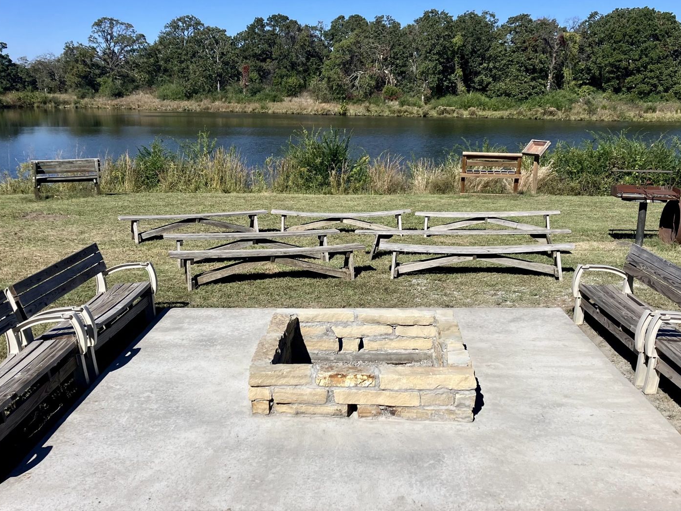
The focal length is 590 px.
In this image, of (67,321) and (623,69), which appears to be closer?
(67,321)

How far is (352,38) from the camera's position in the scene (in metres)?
65.6

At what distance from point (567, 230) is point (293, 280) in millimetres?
3489

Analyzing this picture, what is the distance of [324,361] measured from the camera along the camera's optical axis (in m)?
4.52

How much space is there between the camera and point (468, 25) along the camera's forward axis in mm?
61481

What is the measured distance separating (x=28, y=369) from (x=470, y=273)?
199 inches

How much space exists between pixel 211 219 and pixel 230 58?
224 ft

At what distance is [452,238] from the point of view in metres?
9.36

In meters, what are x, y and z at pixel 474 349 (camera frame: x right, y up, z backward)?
(1.12, -0.78, -4.85)

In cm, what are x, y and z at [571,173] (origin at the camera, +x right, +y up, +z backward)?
(560, 199, -1428)

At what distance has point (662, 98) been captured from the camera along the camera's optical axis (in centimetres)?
5131

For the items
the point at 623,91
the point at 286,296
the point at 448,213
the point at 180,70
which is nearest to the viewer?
the point at 286,296

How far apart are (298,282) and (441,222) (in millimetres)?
4448

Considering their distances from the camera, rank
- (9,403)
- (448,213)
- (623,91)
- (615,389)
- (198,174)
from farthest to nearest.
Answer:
(623,91) > (198,174) > (448,213) > (615,389) > (9,403)

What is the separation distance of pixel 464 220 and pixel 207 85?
62.7 m

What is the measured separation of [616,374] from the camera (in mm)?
4387

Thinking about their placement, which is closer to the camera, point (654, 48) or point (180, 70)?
point (654, 48)

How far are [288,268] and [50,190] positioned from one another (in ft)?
29.0

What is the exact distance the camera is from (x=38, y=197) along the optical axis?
12878 mm

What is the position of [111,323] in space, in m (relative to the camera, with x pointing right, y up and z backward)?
(-1.86, -0.56, -4.85)

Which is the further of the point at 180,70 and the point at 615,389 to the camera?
the point at 180,70

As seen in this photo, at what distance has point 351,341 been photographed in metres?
4.49

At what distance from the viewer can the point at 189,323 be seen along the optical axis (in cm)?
557
